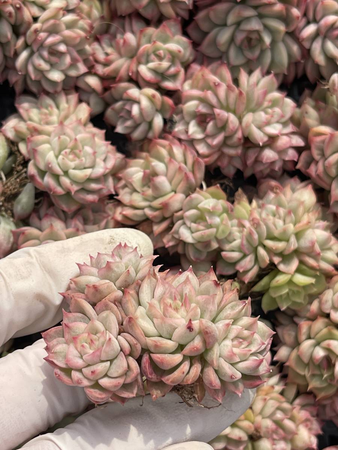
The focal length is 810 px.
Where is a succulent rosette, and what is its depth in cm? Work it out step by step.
Location: (195, 333)
Edge pixels: (123, 296), (265, 371)
Apparent size = √((265 − 123)² + (371 − 296)²) = 161 px
Physical size ≈ 5.2 cm
Depth = focal length × physical size / apparent size = 810 × 5.2 / 161 = 26.2 cm
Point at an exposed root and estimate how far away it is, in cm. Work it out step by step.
Location: (190, 396)
Edge pixels: (174, 386), (212, 409)
Apparent size = √((212 − 174)² + (409 − 386)²) = 44 px
Physical size ≈ 1.5 cm
Depth = focal length × physical size / apparent size = 810 × 1.5 / 44 = 27.6 cm
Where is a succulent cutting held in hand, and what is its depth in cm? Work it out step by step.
Location: (154, 332)
Edge pixels: (44, 332), (268, 344)
Apparent size = √((268 − 44)² + (344 − 332)²) = 224 px
Physical size ≈ 7.3 cm
Depth = focal length × physical size / apparent size = 810 × 7.3 / 224 = 26.4 cm
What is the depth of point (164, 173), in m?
0.327
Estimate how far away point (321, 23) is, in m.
0.337
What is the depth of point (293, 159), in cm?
34.1
